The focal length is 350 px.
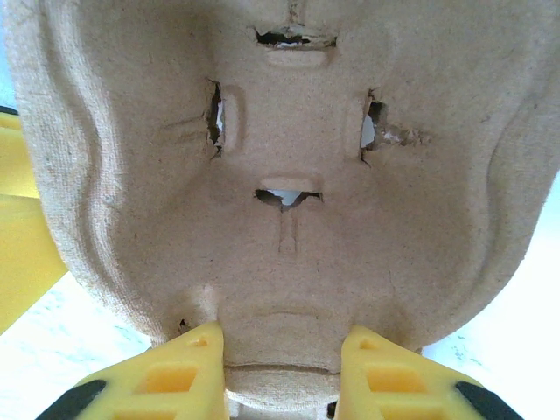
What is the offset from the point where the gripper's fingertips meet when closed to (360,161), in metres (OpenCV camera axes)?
(0.025, -0.052, 0.016)

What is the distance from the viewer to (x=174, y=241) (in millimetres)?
90

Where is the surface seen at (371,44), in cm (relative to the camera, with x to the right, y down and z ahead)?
(2.5, -4.5, 9.2)

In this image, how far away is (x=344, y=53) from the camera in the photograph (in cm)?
9.7

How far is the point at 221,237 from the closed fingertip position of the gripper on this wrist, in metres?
0.03

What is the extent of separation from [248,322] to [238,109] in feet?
0.21

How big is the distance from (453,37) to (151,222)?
80mm

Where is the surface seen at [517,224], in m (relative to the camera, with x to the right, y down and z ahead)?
(0.048, 0.002, 0.069)

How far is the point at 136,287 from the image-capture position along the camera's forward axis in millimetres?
80

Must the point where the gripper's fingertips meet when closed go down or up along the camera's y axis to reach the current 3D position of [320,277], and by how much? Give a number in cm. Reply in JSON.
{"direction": "up", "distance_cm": 1.9}

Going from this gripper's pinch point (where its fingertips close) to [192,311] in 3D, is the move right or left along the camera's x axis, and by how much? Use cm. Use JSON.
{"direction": "left", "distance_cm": 2.3}

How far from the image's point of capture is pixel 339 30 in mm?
94

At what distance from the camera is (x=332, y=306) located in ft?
0.28

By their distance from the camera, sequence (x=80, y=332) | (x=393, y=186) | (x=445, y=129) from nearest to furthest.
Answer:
(x=445, y=129)
(x=393, y=186)
(x=80, y=332)

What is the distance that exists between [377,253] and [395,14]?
0.198ft

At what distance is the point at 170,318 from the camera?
0.280 feet

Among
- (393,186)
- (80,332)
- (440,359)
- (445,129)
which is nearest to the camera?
(445,129)

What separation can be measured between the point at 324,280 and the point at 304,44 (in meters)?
0.07

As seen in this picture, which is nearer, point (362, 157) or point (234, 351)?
point (234, 351)

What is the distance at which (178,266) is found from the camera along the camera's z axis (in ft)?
0.29

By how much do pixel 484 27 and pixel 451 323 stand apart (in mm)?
63

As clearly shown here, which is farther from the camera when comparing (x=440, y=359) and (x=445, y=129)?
(x=440, y=359)

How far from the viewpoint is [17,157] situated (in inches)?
3.99

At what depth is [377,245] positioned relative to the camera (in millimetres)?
95

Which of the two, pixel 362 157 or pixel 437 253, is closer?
pixel 437 253

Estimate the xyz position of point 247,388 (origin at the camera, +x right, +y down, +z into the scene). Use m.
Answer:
(-0.008, 0.041, 0.080)
